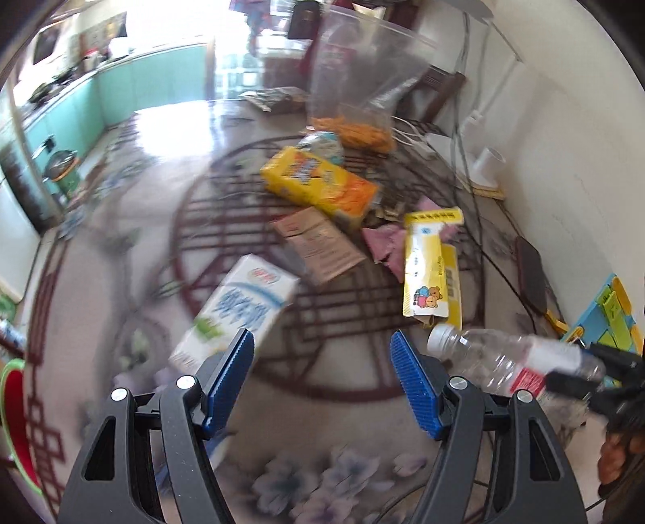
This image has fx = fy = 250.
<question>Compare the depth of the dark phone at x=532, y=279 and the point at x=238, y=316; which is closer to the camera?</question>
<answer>point at x=238, y=316</answer>
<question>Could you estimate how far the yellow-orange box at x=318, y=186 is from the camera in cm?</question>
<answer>27.5</answer>
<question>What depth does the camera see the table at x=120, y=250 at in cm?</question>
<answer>22.0</answer>
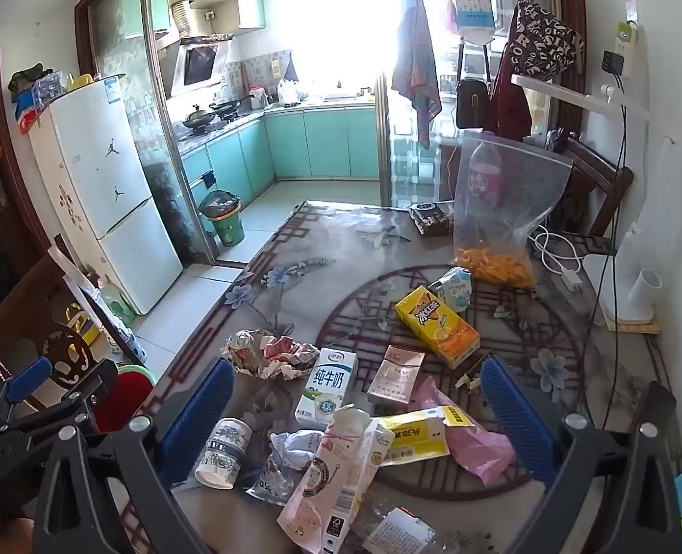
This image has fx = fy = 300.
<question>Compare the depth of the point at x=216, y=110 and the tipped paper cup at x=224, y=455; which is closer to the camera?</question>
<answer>tipped paper cup at x=224, y=455</answer>
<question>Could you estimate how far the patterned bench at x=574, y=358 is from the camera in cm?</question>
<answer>36.5</answer>
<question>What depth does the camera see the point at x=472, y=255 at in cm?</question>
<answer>53.4</answer>
